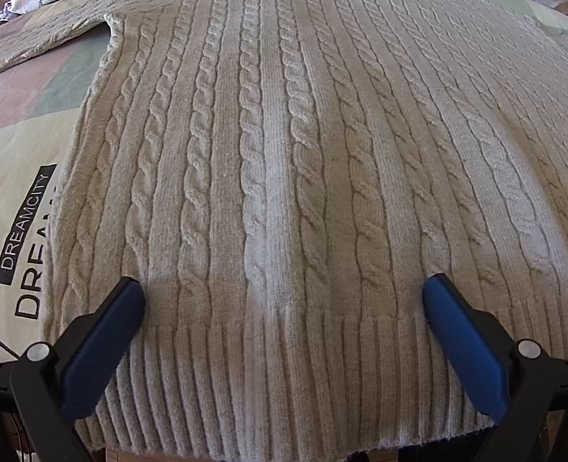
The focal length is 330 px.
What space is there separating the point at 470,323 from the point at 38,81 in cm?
30.9

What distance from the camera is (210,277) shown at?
11.5 cm

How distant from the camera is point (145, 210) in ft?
0.41

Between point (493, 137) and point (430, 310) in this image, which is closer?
point (430, 310)

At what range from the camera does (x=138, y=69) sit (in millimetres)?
179

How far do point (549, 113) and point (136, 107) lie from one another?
27.5 centimetres

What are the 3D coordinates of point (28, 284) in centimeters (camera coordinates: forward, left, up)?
(11.4, 11.2, -2.8)

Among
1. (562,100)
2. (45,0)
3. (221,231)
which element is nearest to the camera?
(221,231)

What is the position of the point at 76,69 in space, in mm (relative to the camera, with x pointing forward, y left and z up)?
(198, 162, 119)

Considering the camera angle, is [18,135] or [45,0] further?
[45,0]

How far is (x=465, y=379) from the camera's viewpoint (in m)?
0.08

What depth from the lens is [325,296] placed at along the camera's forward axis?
0.337 feet

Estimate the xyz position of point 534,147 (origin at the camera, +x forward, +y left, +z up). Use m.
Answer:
(0.153, -0.150, 0.045)

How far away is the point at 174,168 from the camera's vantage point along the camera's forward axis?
13.7 centimetres

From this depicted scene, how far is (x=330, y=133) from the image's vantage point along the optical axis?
5.46 inches

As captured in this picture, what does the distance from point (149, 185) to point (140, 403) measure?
0.09 meters

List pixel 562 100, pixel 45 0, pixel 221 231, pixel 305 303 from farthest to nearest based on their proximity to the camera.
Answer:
pixel 45 0
pixel 562 100
pixel 221 231
pixel 305 303

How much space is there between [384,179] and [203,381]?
0.335 feet

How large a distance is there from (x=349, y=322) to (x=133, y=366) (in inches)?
2.89

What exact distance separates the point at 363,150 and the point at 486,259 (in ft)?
0.23

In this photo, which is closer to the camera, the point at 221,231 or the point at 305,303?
the point at 305,303

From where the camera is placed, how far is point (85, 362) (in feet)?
0.23

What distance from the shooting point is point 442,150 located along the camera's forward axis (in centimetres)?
14.9
